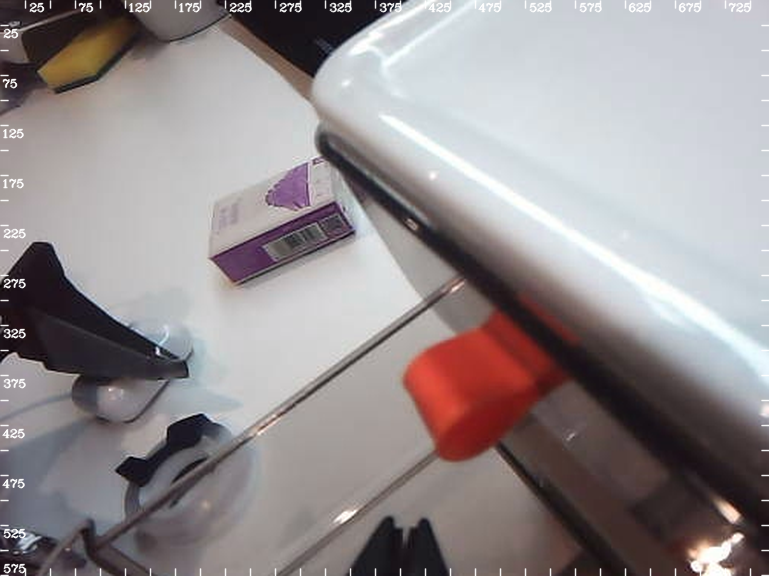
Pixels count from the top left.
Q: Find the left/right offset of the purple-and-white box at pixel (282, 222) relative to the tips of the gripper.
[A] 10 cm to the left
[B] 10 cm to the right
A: [A]
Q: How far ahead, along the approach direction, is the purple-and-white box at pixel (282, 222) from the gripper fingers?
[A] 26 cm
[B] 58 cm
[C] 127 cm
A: [A]
